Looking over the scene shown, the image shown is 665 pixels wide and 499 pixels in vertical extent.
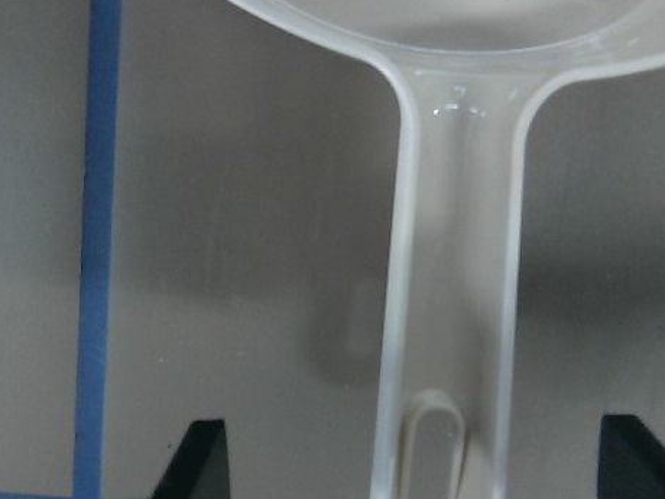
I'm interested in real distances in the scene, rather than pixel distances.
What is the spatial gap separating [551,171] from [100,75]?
156mm

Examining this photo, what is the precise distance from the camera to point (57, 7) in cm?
22.4

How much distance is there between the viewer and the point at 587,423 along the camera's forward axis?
0.249 meters

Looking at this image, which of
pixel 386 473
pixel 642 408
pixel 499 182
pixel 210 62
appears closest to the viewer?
pixel 386 473

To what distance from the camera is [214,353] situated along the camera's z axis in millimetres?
242

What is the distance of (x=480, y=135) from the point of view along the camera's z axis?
0.184 m

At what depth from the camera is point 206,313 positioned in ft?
0.787

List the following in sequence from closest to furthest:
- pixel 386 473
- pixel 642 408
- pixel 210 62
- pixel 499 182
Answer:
pixel 386 473
pixel 499 182
pixel 210 62
pixel 642 408

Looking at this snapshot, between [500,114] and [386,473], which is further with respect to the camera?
[500,114]

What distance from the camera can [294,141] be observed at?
23.1 cm

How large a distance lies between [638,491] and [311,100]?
15.7 cm

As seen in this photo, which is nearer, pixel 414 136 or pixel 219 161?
pixel 414 136

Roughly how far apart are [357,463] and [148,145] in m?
0.136

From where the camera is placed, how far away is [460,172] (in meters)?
0.180

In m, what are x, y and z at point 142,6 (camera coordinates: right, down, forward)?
(-0.061, -0.079, 0.224)

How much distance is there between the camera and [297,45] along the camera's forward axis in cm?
22.6

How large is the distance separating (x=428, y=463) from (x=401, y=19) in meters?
0.139

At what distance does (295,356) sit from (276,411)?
0.072ft

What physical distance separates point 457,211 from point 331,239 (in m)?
0.067

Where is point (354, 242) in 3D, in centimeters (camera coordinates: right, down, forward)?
(0.8, -0.3, 23.7)

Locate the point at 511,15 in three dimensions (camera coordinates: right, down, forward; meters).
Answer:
(0.059, -0.077, 0.222)

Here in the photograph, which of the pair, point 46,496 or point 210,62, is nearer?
point 210,62

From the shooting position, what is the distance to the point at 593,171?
23.4cm
